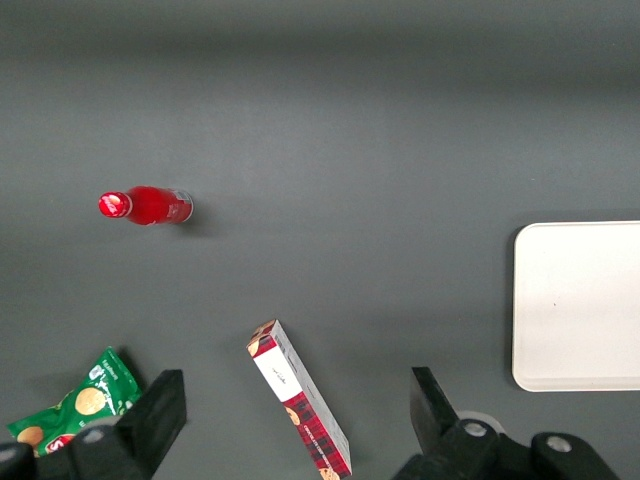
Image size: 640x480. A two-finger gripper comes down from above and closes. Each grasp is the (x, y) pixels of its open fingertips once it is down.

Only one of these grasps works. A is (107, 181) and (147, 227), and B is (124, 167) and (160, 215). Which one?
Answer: A

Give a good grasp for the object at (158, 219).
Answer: [[131, 184], [132, 226]]

